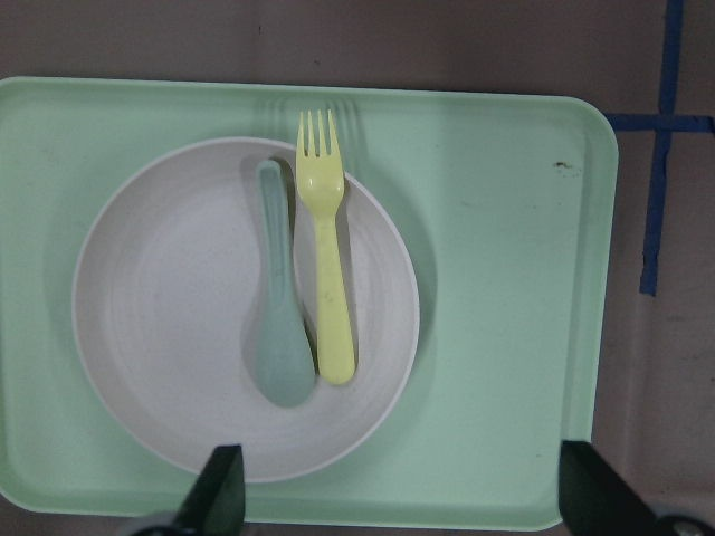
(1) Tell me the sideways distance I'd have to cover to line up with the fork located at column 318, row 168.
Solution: 0.035 m left
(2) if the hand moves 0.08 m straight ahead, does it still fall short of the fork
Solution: yes
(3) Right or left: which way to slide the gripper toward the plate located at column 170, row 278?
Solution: left
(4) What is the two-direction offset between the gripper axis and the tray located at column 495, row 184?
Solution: 0.068 m right, 0.092 m up
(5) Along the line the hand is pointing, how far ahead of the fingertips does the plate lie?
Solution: 0.157 m
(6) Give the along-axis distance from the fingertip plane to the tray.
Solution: 0.162 m
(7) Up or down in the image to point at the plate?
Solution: up
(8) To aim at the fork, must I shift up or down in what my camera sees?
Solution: up
